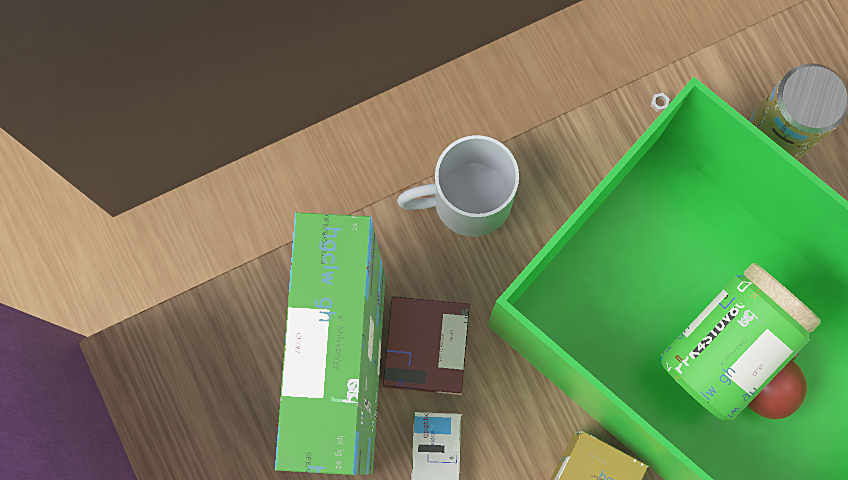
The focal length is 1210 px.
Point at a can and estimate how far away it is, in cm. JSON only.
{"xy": [802, 108], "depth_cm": 108.3}
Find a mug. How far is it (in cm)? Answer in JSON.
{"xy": [470, 186], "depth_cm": 119.3}
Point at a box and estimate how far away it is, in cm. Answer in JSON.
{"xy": [331, 347], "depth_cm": 87.7}
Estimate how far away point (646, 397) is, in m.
1.154
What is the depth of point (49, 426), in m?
0.945
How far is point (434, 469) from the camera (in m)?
1.110
